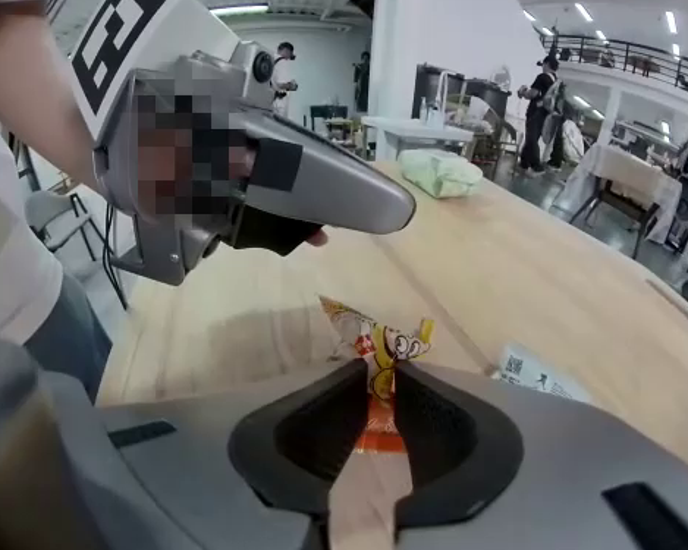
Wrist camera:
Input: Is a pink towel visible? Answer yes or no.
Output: no
Input: distance camera the packet at [373, 335]
Measure in metres.
Output: 0.122
